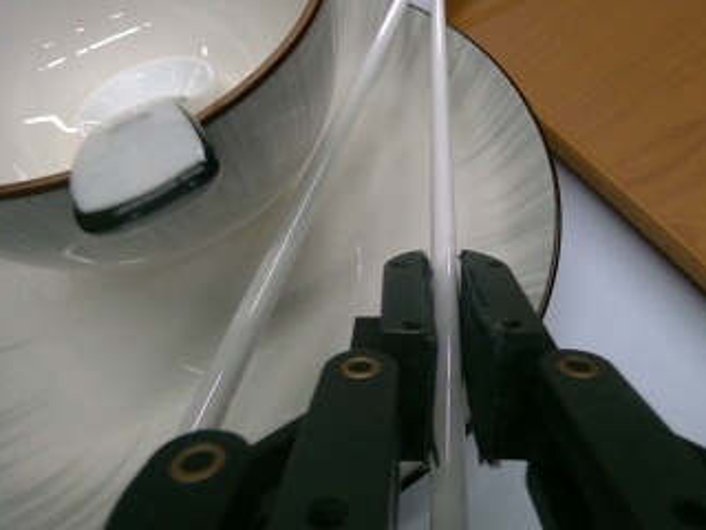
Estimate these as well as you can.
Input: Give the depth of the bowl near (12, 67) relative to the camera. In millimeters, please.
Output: About 137 mm.
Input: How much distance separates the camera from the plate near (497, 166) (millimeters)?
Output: It's 139 mm away.
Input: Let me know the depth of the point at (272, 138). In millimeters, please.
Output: It's about 98 mm away.
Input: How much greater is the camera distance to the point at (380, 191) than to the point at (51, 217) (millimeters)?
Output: Close to 67 mm.
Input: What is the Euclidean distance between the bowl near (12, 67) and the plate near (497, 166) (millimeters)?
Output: ~137 mm
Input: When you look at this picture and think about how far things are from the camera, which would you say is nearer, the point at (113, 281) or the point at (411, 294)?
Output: The point at (411, 294) is closer.
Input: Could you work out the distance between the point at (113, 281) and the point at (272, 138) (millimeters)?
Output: approx 80 mm
